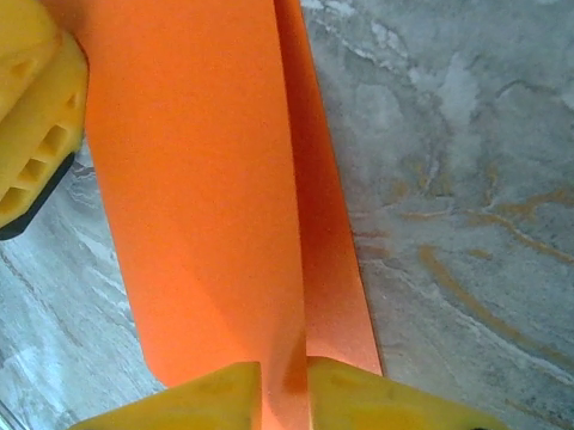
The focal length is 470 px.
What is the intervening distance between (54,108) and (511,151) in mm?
119

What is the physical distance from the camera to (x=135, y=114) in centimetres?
12.2

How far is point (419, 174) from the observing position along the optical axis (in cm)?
7.6

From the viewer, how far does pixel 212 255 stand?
120 millimetres

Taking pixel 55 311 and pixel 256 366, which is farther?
pixel 55 311

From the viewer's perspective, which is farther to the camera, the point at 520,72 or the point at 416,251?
the point at 416,251

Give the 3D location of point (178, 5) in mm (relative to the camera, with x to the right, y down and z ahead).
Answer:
(-23, -44, 96)

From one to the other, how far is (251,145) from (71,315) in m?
0.18

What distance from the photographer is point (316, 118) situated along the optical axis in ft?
0.28

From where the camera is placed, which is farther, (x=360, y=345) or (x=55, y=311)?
(x=55, y=311)

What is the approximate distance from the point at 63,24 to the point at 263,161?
8.3 cm

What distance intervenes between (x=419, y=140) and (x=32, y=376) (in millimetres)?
380

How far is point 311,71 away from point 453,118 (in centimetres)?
2.7

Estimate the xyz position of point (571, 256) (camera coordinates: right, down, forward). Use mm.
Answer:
(39, 6, 65)

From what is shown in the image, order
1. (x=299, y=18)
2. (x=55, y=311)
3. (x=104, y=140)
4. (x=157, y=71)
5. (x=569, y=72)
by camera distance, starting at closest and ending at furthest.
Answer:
(x=569, y=72)
(x=299, y=18)
(x=157, y=71)
(x=104, y=140)
(x=55, y=311)

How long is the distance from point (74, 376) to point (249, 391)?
0.768 feet

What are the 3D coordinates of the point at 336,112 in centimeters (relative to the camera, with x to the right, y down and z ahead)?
(0.9, -1.8, 8.3)

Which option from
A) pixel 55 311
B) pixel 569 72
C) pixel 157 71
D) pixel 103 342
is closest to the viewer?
pixel 569 72

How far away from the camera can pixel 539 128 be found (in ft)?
0.20

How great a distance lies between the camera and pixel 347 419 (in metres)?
0.07

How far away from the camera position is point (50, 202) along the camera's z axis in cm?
19.8

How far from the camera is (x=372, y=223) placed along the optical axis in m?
0.09

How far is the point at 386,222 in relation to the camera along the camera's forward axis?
0.276 ft
